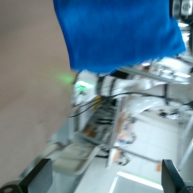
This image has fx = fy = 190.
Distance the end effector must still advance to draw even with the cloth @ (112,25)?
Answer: roughly 10.9 centimetres
